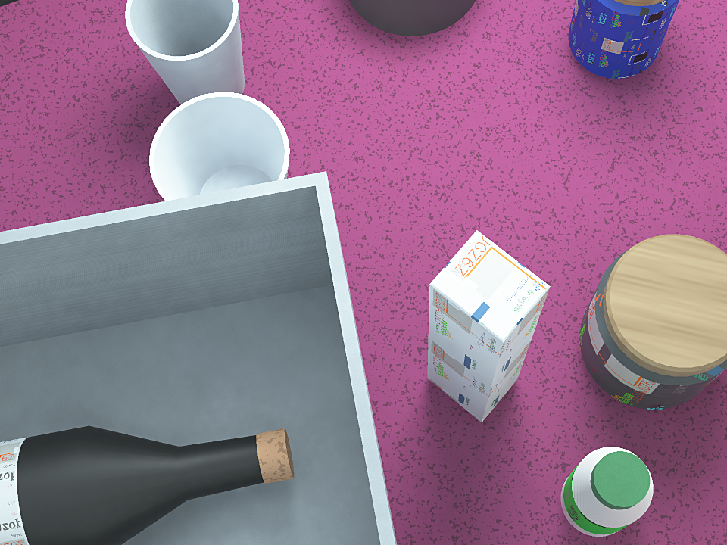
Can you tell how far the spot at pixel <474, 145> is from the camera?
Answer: About 777 millimeters.
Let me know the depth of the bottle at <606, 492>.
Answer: 609 millimeters or so.
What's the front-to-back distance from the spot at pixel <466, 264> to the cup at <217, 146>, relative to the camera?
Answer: The cup at <217, 146> sits 213 millimeters further back.
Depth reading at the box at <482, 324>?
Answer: About 532 millimeters from the camera.
